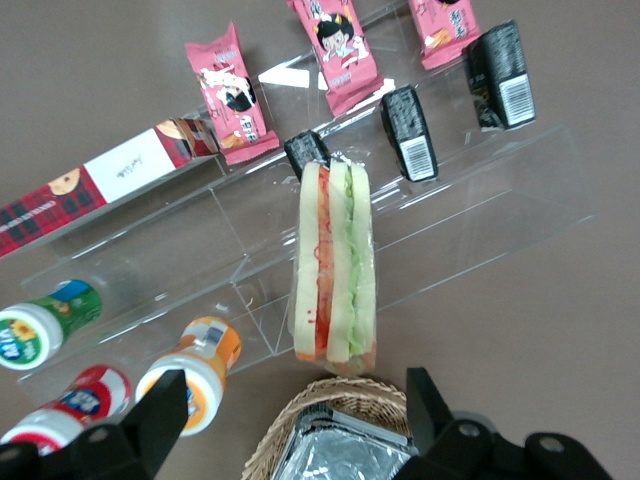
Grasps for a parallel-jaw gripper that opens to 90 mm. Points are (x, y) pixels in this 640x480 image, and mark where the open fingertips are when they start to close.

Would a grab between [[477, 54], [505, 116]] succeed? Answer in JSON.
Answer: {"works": false, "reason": "too_narrow"}

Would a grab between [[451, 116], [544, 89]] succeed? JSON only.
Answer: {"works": true}

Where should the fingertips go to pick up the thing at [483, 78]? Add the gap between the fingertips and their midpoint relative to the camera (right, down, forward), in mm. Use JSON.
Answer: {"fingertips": [[455, 101], [529, 60]], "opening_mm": 65, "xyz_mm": [136, -130, 310]}

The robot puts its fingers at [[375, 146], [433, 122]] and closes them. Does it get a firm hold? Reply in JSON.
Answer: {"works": true}

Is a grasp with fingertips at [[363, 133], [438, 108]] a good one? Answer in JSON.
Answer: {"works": true}

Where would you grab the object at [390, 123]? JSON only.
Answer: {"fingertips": [[376, 148], [433, 127]]}

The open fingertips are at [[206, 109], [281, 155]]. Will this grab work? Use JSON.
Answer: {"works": false, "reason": "blocked"}

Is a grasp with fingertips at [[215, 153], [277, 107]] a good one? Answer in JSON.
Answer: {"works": true}

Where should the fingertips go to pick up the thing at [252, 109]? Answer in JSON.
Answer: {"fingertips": [[205, 111], [268, 86]]}

